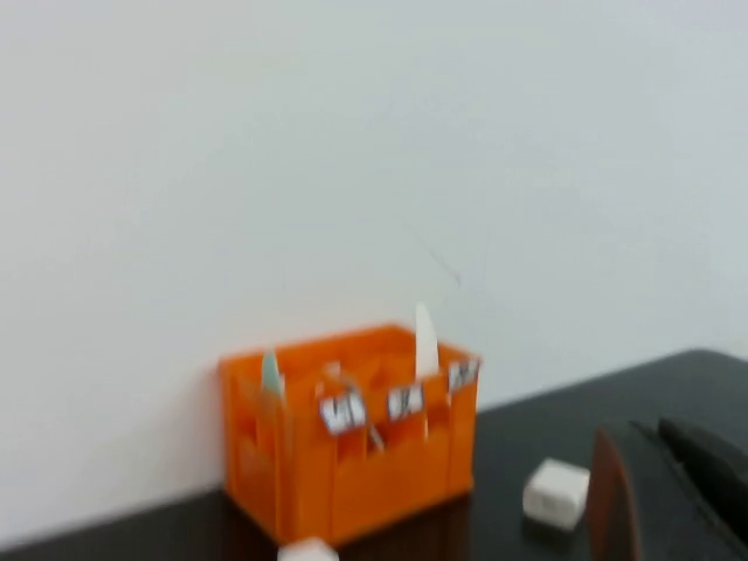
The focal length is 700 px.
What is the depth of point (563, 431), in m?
0.752
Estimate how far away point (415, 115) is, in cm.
65.9
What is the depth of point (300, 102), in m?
0.599
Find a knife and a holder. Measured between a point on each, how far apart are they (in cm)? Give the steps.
Knife: pixel (426, 340), depth ≈ 62.4 cm
Holder: pixel (350, 478), depth ≈ 55.7 cm
Gap in the image plane ≈ 12.3 cm
Depth gap = 62.4 − 55.7 = 6.7 cm
Total distance = √(gap in the image plane² + depth gap²) = √(12.3² + 6.7²) = 14.0 cm
